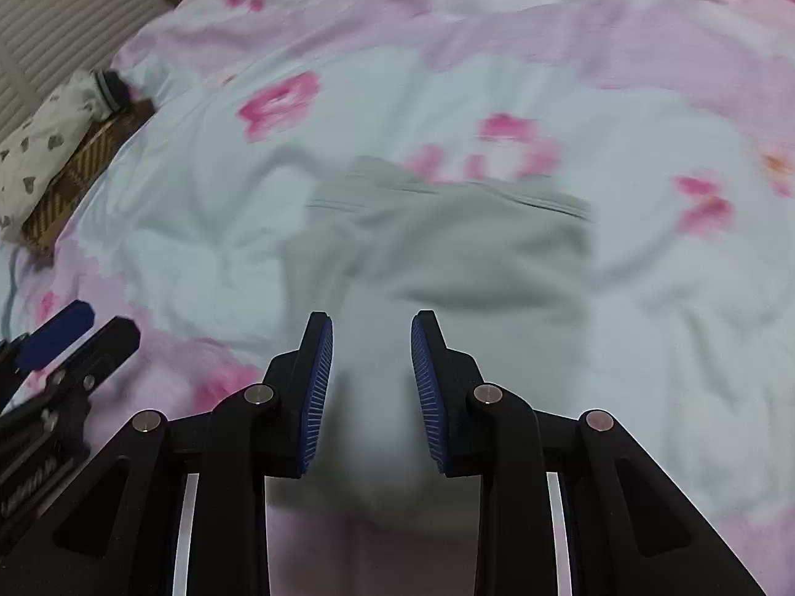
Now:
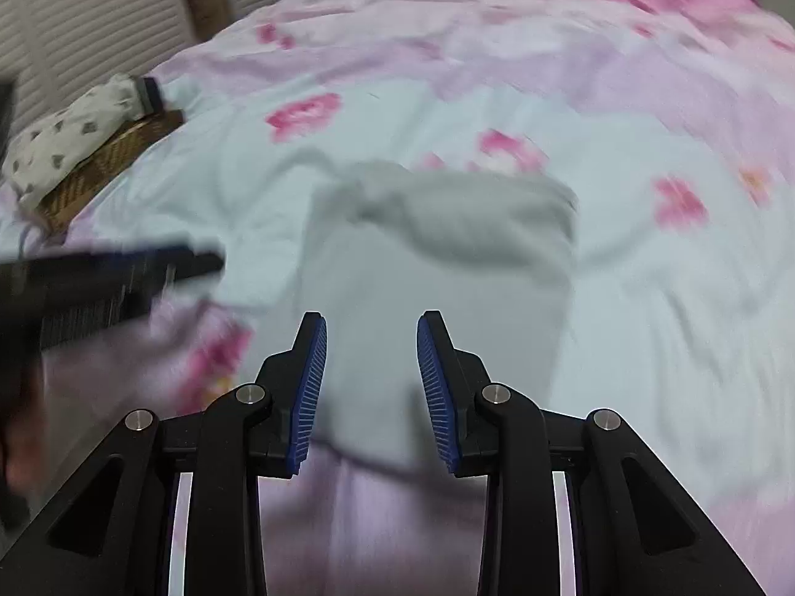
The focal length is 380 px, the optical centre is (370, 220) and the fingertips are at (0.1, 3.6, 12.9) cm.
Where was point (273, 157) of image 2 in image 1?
[251, 159]
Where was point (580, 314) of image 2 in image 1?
[599, 340]
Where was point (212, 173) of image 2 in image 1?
[189, 181]
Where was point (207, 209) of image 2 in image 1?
[189, 223]
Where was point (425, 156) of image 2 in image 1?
[420, 149]
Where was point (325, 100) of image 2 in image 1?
[302, 82]
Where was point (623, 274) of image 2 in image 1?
[642, 292]
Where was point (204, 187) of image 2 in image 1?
[183, 197]
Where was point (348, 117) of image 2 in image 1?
[329, 102]
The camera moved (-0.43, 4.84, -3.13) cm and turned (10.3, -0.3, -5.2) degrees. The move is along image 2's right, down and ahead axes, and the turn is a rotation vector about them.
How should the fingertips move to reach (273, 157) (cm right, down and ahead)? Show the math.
In image 1: (251, 159)
Lens distortion: small
Corrected for the turn = (251, 159) rotated by (-10.3, 0.3, 5.2) degrees = (258, 218)
Parallax in y = 218 − 157 = 61 px
Pixels from centre = 218 − 220 = -2 px
Depth = (focal length × move down − pixels from centre × move ahead) ÷ parallax = (380 × 4.84 − (-2) × (-3.13)) ÷ 61 = (1839.2 − 6.26) ÷ 61 = 1832.94 ÷ 61 = 30.0 cm
Right of the camera ≈ -7.9 cm
Down from the camera ≈ -5.2 cm
From the fingertips = (right, down, depth) − fingertips = (-7.9, -5.2, 30.0) − (0.1, 3.6, 12.9) = (-8.0, -8.8, 17.1) cm
Between the fingers? no
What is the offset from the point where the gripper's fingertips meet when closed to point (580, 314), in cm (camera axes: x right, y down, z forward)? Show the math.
In image 1: (599, 340)
Lens distortion: too large to triangulate
Estimated depth ≈ 17.5 cm
Right of the camera ≈ 11.2 cm
Down from the camera ≈ 5.0 cm
From the fingertips = (right, down, depth) − fingertips = (11.2, 5.0, 17.5) − (0.1, 3.6, 12.9) = (11.1, 1.4, 4.6) cm
Between the fingers? no
